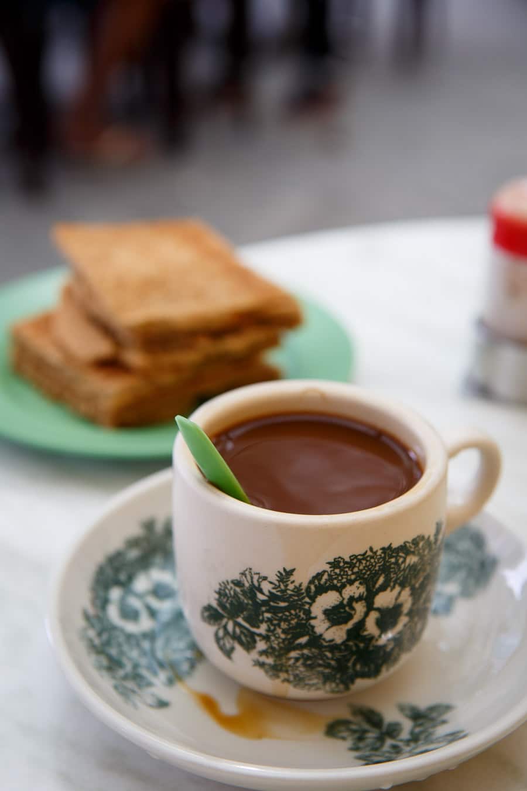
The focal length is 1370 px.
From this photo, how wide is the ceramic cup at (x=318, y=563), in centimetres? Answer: 8.9 cm
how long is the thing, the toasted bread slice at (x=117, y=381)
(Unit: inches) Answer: 4.6 in
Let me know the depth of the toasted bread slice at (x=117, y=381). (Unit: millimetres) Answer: 602 mm
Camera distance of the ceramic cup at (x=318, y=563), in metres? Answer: 0.371 m
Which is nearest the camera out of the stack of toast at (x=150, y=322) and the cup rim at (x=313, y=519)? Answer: The cup rim
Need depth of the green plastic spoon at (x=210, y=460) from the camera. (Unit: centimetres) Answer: 37.4 cm
